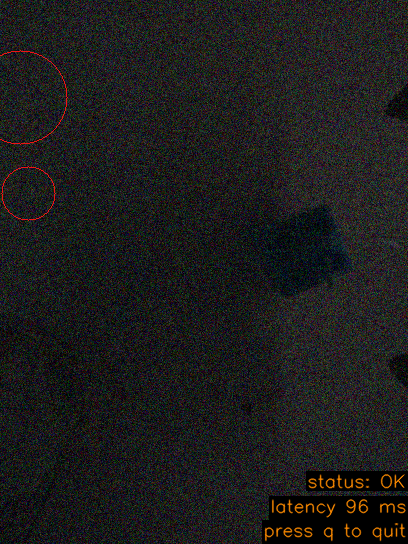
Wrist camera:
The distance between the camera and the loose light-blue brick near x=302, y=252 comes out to 0.12 m.
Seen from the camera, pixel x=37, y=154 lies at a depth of 0.13 m.
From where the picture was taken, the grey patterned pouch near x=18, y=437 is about 0.11 m away.
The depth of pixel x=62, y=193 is 0.13 m.
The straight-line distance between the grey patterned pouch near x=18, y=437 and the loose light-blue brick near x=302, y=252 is 0.12 m.
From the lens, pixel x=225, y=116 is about 0.13 m away.
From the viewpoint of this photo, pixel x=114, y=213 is 0.13 m away.
